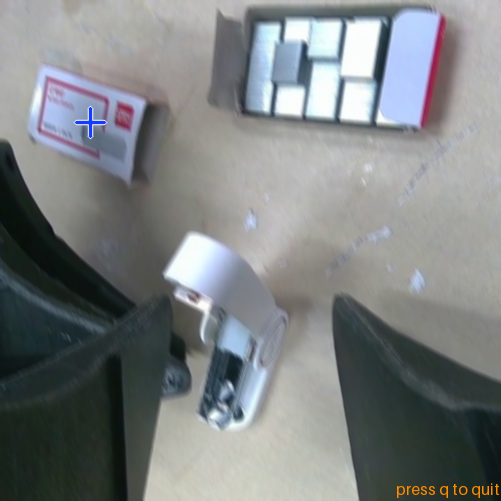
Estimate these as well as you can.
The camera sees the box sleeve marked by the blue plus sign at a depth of 0.205 m.
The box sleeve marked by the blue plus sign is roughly 0.037 m across.
